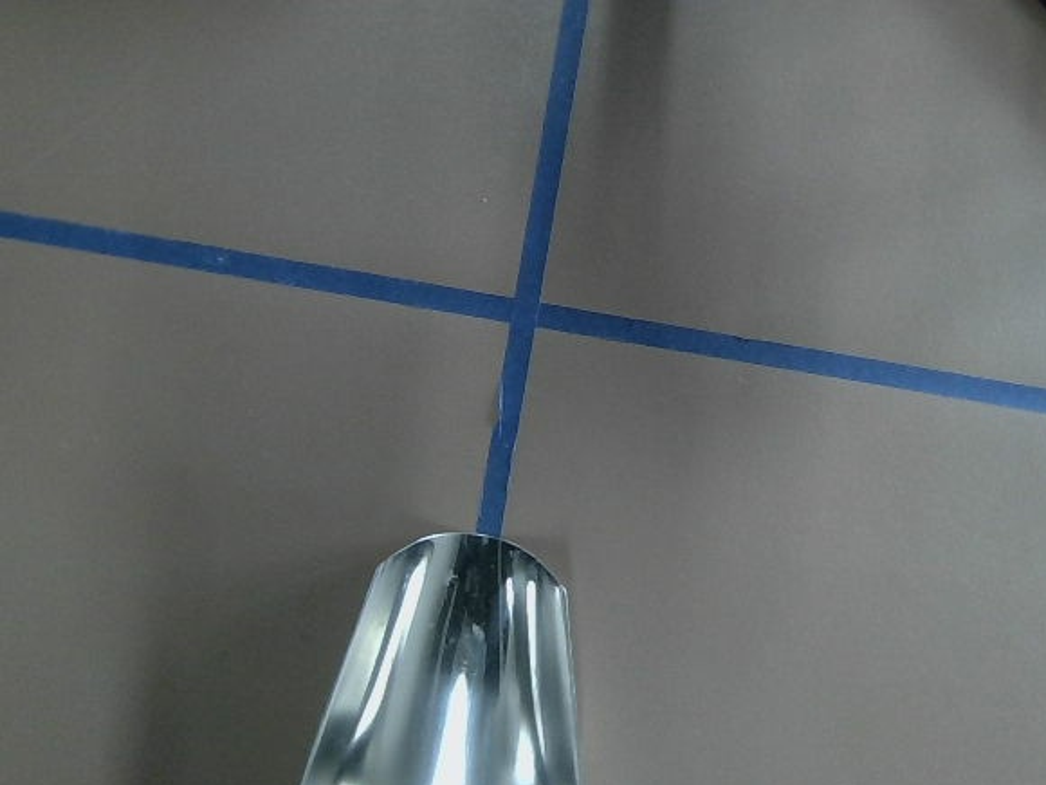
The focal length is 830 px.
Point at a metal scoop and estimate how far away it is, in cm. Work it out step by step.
Position in the image: (442, 762)
Opposite edges: (330, 699), (574, 699)
Span in pixels = 574 - 330 = 244 px
Physical span ≈ 8.9 cm
Distance = focal length * physical span / span in pixels = 830 * 8.9 / 244 = 30.3 cm
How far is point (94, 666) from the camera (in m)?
0.31
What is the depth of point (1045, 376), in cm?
34.9
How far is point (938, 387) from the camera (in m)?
0.34
